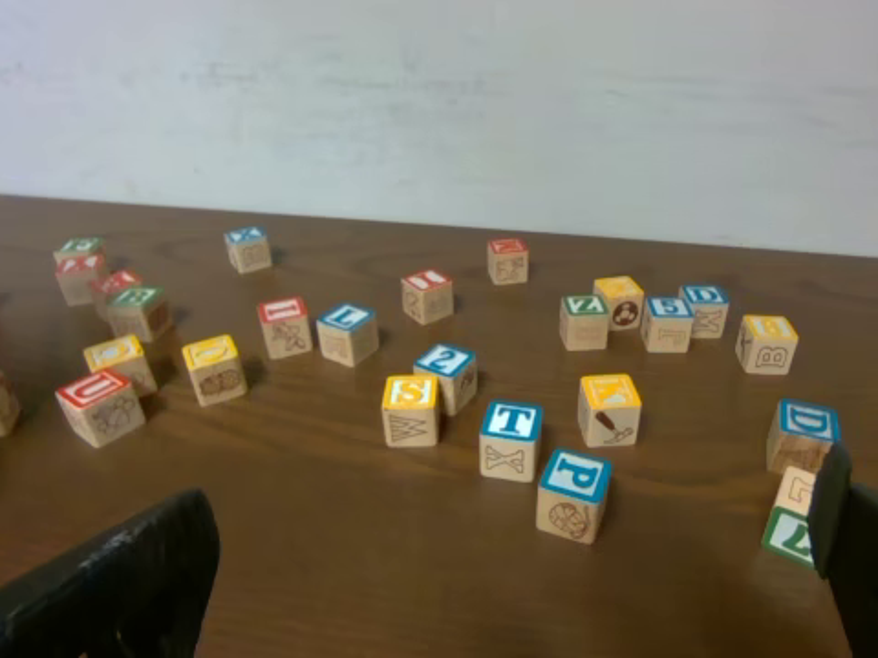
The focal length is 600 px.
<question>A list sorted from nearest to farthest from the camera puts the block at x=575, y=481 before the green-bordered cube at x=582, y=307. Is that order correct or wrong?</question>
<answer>Correct.</answer>
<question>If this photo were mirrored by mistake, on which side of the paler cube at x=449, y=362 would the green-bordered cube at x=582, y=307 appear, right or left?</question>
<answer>Left.</answer>
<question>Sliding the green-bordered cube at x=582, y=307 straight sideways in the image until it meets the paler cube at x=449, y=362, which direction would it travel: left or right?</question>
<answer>Left.</answer>
